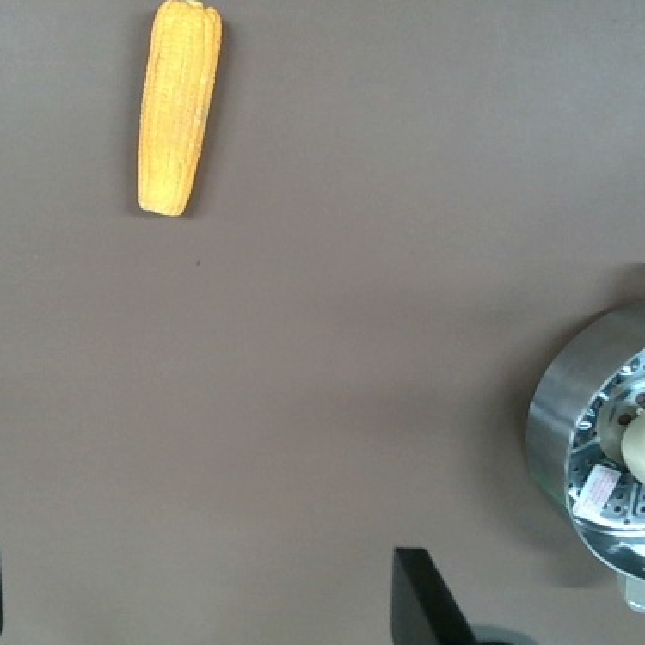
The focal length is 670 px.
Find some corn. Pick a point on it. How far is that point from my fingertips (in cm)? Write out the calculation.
Where the fingertips would meet: pixel (203, 563), depth ≈ 16.4 cm
Corn: pixel (186, 33), depth ≈ 46.7 cm
Forward = object depth - fingertip depth = 46.7 - 16.4 = 30.3 cm
Right of the fingertips ≈ -3.2 cm
Down from the fingertips ≈ -26.2 cm
Straight-line distance = √(forward² + right² + down²) = √(30.3² + (-3.2)² + (-26.2)²) = 40.2 cm
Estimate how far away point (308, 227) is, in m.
0.552
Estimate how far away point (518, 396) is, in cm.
59.7
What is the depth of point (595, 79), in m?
0.526
